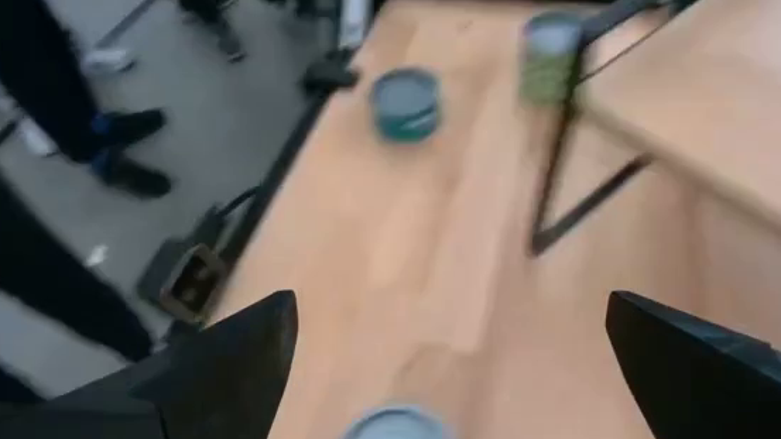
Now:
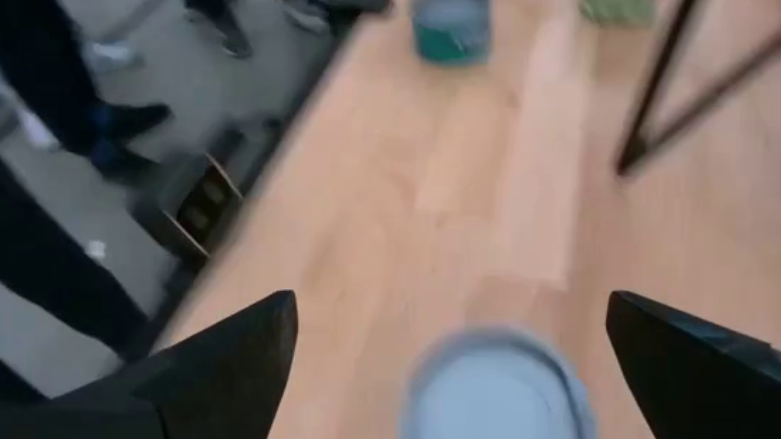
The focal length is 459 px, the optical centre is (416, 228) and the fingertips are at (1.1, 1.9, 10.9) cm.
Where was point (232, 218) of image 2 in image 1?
[220, 289]
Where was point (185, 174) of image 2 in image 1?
[177, 259]
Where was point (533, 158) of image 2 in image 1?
[464, 235]
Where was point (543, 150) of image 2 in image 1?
[472, 228]
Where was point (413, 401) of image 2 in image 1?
out of view
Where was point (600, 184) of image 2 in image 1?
[515, 263]
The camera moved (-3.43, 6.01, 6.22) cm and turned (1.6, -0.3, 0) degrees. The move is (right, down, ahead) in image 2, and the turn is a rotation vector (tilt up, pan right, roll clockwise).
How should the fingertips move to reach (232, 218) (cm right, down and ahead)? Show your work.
In image 1: (220, 289)
Lens distortion: small
Corrected for the turn = (220, 289) rotated by (-1.6, 0.3, 0) degrees = (222, 302)
Shift in y = 302 - 218 = 84 px
Pixels from centre = 302 - 228 = 74 px
Depth = (focal length * move down - pixels from centre * move ahead) / shift = (459 * 6.01 - 74 * 6.22) / 84 = (2758.59 - 460.28) / 84 = 2298.31 / 84 = 27.4 cm
Right of the camera = (x - centre x) * depth / focal length = (232 - 416) * 27.4 / 459 = -11.0 cm
Down from the camera = (y - centre y) * depth / focal length = (218 - 228) * 27.4 / 459 = -0.6 cm
Offset = (right, down, depth) - fingertips = (-11.0, -0.6, 27.4) - (1.1, 1.9, 10.9) = (-12.1, -2.5, 16.5) cm
Between the fingers? no
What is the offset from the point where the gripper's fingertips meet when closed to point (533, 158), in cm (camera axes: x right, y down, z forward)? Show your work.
In image 1: (464, 235)
Lens distortion: small
Corrected for the turn = (464, 235) rotated by (-1.6, 0.3, 0) degrees = (466, 248)
Shift in y = 248 - 158 = 90 px
Pixels from centre = 248 - 228 = 20 px
Depth = (focal length * move down - pixels from centre * move ahead) / shift = (459 * 6.01 - 20 * 6.22) / 90 = (2758.59 - 124.4) / 90 = 2634.19 / 90 = 29.3 cm
Right of the camera = (x - centre x) * depth / focal length = (533 - 416) * 29.3 / 459 = 7.5 cm
Down from the camera = (y - centre y) * depth / focal length = (158 - 228) * 29.3 / 459 = -4.5 cm
Offset = (right, down, depth) - fingertips = (7.5, -4.5, 29.3) - (1.1, 1.9, 10.9) = (6.4, -6.4, 18.4) cm
Between the fingers? no
